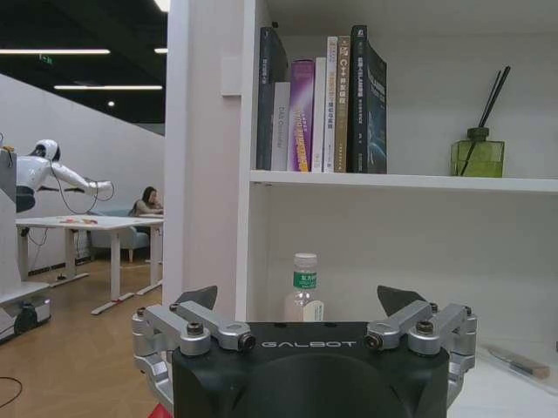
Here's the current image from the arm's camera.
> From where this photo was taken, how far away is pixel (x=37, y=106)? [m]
4.058m
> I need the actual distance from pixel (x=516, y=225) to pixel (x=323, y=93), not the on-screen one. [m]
0.522m
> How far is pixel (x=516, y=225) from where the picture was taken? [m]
0.745m
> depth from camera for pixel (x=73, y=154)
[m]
4.604m
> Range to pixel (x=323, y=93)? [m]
0.602m
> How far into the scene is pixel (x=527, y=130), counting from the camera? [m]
0.734m
